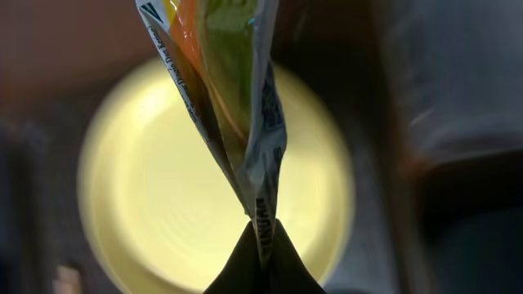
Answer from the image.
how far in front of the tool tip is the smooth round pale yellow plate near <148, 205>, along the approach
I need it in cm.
8.5 cm

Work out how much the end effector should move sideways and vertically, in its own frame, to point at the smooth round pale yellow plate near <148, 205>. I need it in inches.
3.2 in left and 1.9 in down

